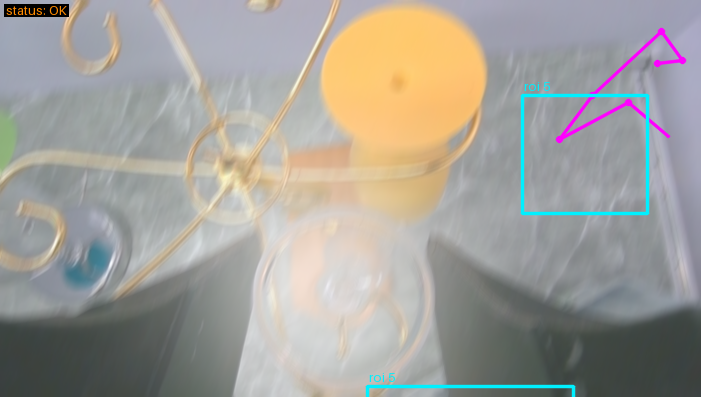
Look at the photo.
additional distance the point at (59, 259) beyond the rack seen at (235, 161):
12.6 inches
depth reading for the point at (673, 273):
18.1 inches
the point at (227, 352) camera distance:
4.3 inches
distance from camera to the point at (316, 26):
18.3 inches
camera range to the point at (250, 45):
19.5 inches
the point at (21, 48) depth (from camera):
19.1 inches
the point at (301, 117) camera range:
21.2 inches
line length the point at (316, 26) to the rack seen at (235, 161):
13.8 inches
